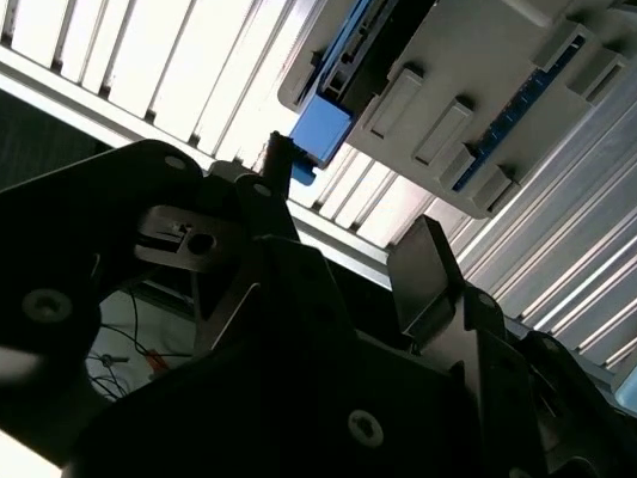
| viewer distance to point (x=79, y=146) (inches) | 49.9 |
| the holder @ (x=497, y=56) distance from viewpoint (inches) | 13.3 |
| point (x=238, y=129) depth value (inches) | 15.3 |
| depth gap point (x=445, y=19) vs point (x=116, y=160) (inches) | 9.0 |
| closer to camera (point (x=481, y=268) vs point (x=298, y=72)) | point (x=298, y=72) |
